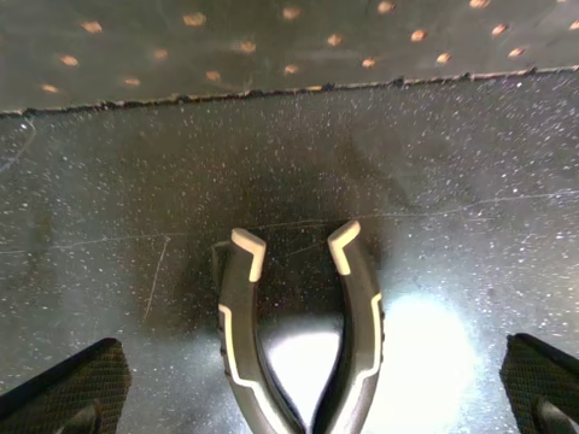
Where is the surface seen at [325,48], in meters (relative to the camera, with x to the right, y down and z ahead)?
(0.011, -0.053, 0.122)

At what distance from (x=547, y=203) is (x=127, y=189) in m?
0.16

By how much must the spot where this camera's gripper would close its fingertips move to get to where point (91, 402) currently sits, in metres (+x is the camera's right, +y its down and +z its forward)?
(-0.049, 0.006, -0.007)

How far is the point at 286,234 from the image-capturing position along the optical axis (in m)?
0.15

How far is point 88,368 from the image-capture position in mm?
88

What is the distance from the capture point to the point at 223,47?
11.9 centimetres

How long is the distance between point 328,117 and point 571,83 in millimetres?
99

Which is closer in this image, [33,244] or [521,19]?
[521,19]

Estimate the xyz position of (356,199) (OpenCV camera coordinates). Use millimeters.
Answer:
(26, -7, 148)

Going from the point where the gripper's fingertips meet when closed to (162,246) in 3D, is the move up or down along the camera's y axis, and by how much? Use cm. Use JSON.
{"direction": "up", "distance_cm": 2.5}

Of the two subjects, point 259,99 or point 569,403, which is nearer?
point 569,403

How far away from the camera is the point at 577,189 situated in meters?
0.15

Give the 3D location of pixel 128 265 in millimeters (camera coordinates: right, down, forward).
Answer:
(-59, 18, 145)

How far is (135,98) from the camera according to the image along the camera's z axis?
0.465 feet

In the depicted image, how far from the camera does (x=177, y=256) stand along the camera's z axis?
14.6 cm

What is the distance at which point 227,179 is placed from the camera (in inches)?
5.72

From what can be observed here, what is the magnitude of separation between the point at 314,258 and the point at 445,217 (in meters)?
0.05

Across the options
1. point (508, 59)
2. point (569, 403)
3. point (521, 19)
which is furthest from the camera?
point (508, 59)

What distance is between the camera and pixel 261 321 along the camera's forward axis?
0.485 feet

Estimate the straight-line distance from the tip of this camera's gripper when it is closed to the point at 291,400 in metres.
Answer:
0.06

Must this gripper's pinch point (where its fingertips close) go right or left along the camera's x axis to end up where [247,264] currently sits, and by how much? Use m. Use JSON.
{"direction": "left", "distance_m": 0.019}

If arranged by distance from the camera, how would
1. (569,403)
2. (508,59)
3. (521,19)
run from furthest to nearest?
(508,59), (521,19), (569,403)

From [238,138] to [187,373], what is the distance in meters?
0.09

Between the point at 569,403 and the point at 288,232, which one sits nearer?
the point at 569,403

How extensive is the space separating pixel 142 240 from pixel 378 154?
93 millimetres

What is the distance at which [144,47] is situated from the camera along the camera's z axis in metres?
0.12

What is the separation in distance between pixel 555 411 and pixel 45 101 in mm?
169
